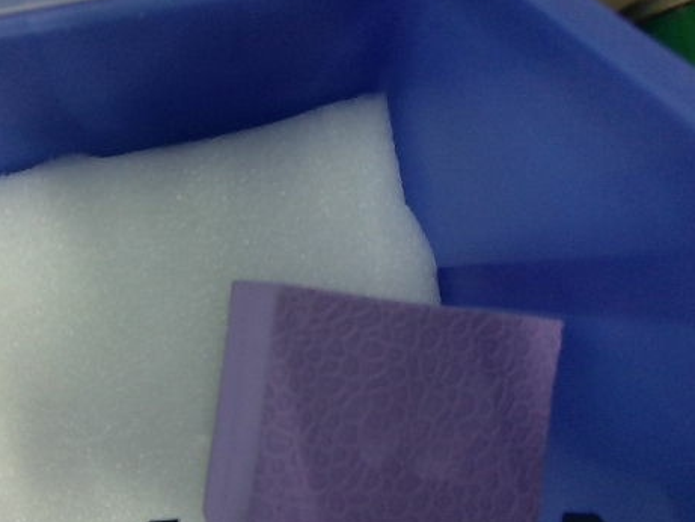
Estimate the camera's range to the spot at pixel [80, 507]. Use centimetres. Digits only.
17.2
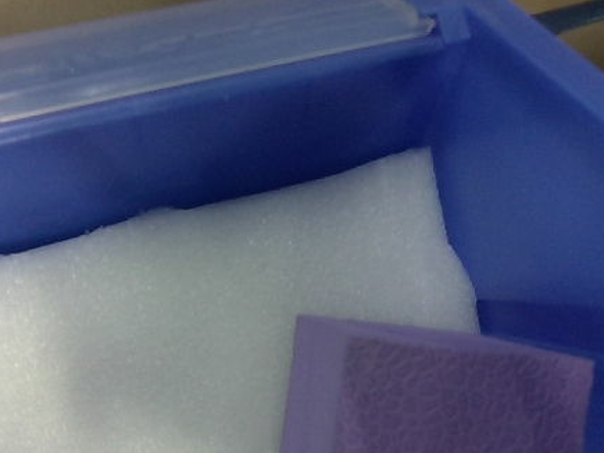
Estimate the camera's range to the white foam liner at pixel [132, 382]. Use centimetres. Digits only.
18.5
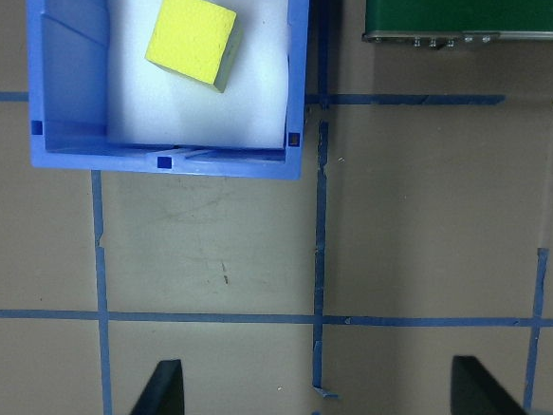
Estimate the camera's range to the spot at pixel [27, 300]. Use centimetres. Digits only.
50.3
